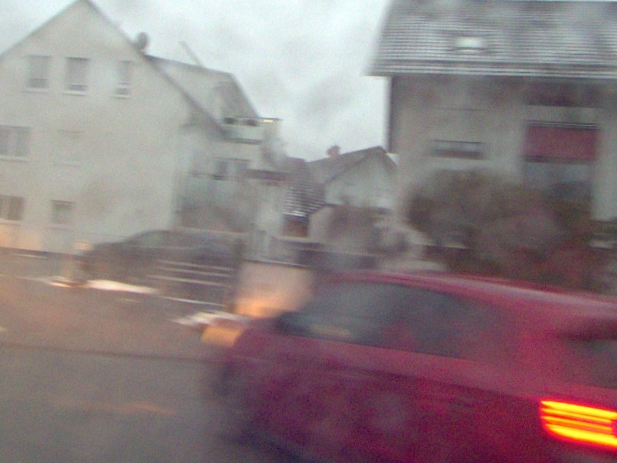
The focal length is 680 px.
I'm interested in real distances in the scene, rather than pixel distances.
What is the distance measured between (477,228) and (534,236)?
216 centimetres

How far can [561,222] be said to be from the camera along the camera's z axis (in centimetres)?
1496

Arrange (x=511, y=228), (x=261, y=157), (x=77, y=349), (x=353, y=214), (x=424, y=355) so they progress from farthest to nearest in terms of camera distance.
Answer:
(x=353, y=214) → (x=261, y=157) → (x=511, y=228) → (x=77, y=349) → (x=424, y=355)

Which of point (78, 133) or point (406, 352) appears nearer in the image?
point (406, 352)

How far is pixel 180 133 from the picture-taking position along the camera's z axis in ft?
91.6

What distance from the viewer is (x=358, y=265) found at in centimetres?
1974

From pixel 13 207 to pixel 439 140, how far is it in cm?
2241

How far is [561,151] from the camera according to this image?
737 inches

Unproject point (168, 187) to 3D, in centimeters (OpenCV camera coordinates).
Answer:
(-577, -171, 2780)

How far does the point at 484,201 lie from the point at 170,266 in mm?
8377

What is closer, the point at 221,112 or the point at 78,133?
the point at 78,133

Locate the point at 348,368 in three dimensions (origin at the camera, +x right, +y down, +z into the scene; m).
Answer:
(0.24, 0.81, 4.18)

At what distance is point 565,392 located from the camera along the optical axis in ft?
10.5

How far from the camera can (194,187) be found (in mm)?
27752

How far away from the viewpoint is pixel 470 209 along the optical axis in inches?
552

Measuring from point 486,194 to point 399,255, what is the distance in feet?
19.6

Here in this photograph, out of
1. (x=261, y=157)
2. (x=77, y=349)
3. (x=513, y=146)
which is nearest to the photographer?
(x=77, y=349)

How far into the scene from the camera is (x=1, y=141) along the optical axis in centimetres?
2887

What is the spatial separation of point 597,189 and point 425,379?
648 inches

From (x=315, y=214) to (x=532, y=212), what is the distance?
35821 millimetres

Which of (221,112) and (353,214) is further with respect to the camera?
(353,214)

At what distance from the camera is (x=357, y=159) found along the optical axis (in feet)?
239

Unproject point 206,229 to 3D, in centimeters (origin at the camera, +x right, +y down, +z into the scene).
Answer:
(-474, -9, 3146)
